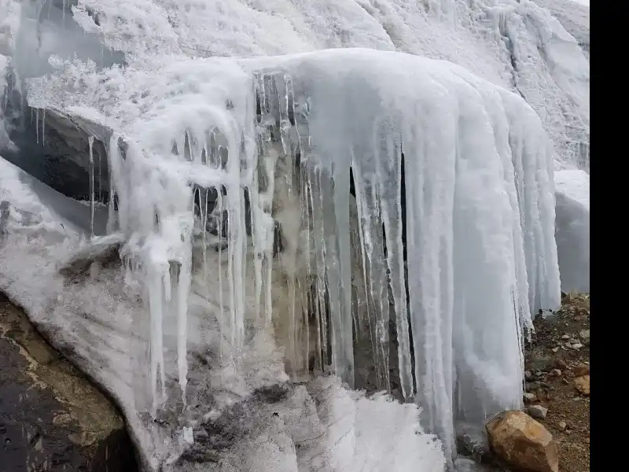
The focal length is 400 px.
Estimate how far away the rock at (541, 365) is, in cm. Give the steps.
Edge pixels: (526, 364), (553, 363)
Physical size: about 19.3 cm
Apparent size = sqrt((553 - 526)^2 + (364 - 363)^2) = 27 px
Depth = focal length * physical size / apparent size = 400 * 19.3 / 27 = 285.9 cm
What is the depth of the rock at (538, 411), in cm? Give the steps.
Edge pixels: (526, 408), (546, 414)
Physical size: about 12.3 cm
Apparent size = sqrt((546 - 526)^2 + (414 - 408)^2) = 21 px
Depth = focal length * physical size / apparent size = 400 * 12.3 / 21 = 234.3 cm
